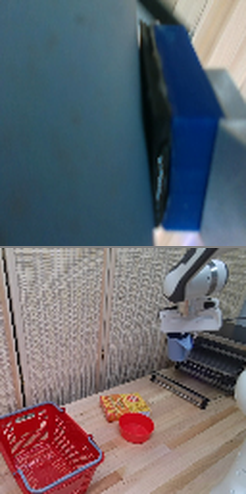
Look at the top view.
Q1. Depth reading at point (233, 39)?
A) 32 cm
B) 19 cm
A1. A)

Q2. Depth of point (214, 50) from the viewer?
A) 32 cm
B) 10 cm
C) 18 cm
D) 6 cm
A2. A)

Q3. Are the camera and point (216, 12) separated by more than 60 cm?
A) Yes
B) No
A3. B)

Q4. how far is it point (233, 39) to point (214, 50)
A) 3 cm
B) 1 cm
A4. A)

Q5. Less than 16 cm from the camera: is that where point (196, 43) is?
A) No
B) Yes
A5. A)

